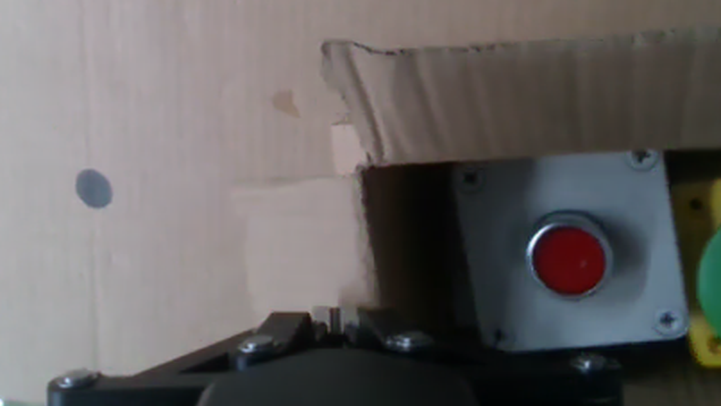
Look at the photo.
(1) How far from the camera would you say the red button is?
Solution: 0.265 m
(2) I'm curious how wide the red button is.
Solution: 0.023 m
